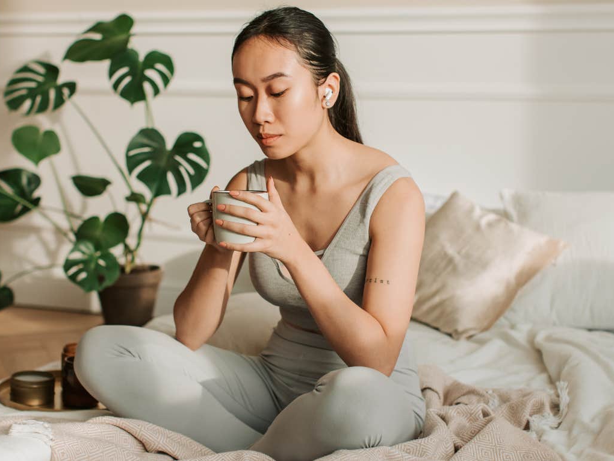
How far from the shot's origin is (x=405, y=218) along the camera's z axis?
1.22 meters

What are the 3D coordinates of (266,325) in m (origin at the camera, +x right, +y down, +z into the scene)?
(-0.10, 0.24, 1.86)

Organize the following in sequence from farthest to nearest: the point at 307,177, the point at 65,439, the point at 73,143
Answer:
the point at 73,143 > the point at 307,177 > the point at 65,439

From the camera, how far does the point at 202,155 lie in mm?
2643

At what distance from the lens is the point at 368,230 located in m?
1.25

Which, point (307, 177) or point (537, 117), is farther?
point (537, 117)

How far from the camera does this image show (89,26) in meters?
3.14

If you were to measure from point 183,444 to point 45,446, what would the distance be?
0.21 metres

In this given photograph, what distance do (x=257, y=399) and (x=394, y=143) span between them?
1.70 metres

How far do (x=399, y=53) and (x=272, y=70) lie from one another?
1.74 metres

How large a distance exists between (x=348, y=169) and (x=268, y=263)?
0.23 m

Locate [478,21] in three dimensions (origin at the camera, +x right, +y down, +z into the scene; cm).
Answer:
(64, -77, 270)

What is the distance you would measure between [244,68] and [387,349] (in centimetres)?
51

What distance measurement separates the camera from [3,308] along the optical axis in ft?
8.89

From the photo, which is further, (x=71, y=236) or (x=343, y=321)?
(x=71, y=236)

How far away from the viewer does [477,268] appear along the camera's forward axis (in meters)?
2.11

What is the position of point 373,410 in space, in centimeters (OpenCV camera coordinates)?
(9, 25, 100)

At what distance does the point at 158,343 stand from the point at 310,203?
0.38 metres

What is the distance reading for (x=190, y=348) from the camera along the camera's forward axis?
4.41 ft

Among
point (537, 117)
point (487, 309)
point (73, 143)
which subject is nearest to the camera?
point (487, 309)

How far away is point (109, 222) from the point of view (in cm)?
264

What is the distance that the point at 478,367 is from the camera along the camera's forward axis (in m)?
1.80

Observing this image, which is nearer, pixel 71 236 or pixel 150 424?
pixel 150 424
